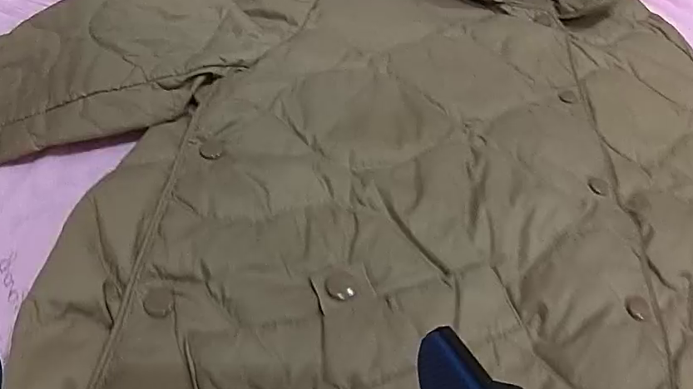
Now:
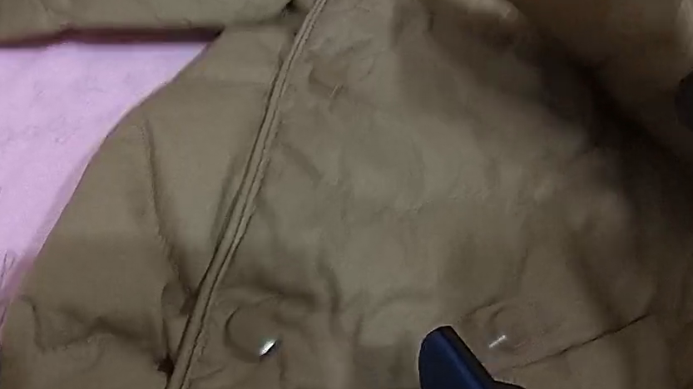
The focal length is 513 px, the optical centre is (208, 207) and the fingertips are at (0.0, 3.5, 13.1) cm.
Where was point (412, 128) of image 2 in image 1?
[262, 169]
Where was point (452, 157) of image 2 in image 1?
[291, 181]
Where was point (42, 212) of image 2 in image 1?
[42, 261]
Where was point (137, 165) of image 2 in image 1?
[89, 223]
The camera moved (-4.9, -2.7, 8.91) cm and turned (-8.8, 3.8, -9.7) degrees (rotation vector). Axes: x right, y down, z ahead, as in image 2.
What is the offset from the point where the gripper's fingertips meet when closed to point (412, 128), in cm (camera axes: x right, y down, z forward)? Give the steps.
Match in image 1: (262, 169)
Lens distortion: significant, but it mostly cancels in the depth
Corrected for the turn = (262, 169) rotated by (8.8, -3.8, 9.7) degrees = (241, 96)
Disparity in x = 241 - 412 = -171 px
Pixels from centre = 241 - 208 = 33 px
Depth = (focal length * move right - pixels from centre * move ahead) / disparity = (513 * (-4.9) - 33 * 8.91) / (-171) = (-2513.7 - 294.03) / (-171) = -2807.73 / (-171) = 16.4 cm
Right of the camera ~ 7.0 cm
Down from the camera ~ -2.7 cm
Offset = (right, down, depth) - fingertips = (7.0, -2.7, 16.4) - (0.0, 3.5, 13.1) = (7.0, -6.2, 3.3) cm
If I closed now, would that point be between the fingertips? no
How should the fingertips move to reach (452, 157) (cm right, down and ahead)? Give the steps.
Match in image 1: (291, 181)
Lens distortion: too large to triangulate
Depth by eye ~ 15.2 cm
Right of the camera ~ 7.9 cm
Down from the camera ~ -1.6 cm
Offset = (right, down, depth) - fingertips = (7.9, -1.6, 15.2) - (0.0, 3.5, 13.1) = (7.9, -5.1, 2.1) cm
If I closed now, would that point be between the fingertips? no
